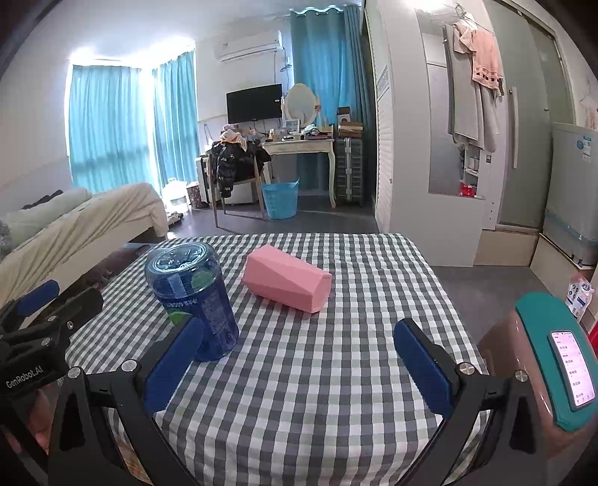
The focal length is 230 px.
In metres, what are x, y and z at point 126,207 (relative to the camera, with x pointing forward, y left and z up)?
(1.215, 1.154, 0.295)

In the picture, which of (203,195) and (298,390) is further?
(203,195)

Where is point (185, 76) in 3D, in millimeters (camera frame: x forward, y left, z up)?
(2413, 1701, 2634)

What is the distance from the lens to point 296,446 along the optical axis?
129 millimetres

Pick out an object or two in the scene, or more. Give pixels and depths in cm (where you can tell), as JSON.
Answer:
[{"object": "teal case", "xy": [536, 336]}, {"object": "pink cup", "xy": [286, 279], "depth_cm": 25.8}, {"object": "blue cup", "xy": [194, 295], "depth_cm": 17.5}]

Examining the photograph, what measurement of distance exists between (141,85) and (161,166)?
1524mm

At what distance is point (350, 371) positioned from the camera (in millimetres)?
192

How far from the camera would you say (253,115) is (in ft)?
7.899

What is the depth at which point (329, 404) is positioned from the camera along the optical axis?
0.537 ft

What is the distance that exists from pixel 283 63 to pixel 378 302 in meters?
2.945

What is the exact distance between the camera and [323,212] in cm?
219.1

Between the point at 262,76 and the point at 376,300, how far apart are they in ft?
9.714

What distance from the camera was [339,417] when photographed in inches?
5.94

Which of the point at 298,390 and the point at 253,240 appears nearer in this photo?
the point at 298,390

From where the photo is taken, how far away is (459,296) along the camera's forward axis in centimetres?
96.3

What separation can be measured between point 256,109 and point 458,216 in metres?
2.438

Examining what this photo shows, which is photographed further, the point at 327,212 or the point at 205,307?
the point at 327,212

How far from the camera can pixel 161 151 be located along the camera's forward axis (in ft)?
9.896
